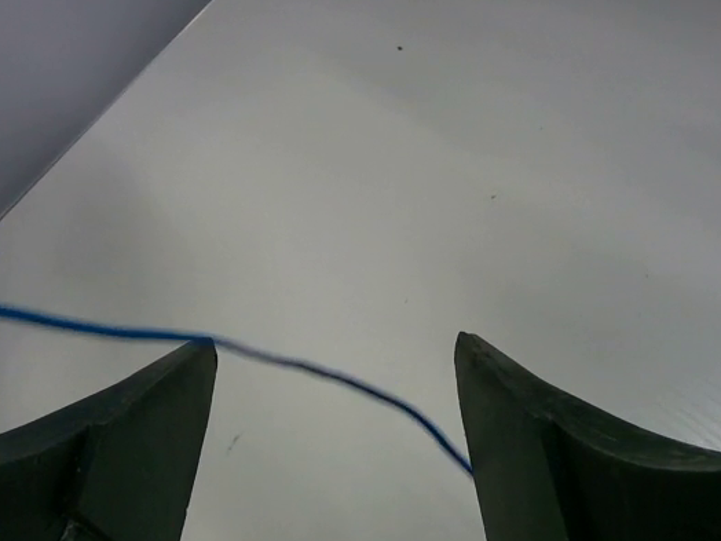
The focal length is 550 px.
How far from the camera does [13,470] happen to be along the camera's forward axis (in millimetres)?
62

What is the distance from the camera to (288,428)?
33.2cm

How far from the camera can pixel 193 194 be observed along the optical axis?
1.554ft

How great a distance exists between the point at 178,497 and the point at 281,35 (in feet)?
1.637

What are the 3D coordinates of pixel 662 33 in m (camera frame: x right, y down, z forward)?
(0.195, -0.152, 0.351)

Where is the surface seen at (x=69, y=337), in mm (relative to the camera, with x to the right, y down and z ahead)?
(-248, 57, 456)

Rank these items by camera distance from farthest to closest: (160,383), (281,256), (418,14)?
(418,14)
(281,256)
(160,383)

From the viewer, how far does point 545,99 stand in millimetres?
365

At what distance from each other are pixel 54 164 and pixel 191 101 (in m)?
0.194

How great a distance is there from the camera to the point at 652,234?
295mm

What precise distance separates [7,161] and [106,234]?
0.247m

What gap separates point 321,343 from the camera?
35.1cm

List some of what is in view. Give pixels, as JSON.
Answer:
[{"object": "cord", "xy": [310, 366]}]

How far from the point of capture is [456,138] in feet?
1.252

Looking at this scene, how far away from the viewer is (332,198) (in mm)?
404

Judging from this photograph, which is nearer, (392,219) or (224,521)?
(224,521)

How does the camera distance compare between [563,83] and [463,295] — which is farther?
[563,83]

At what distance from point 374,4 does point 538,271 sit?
31.0cm
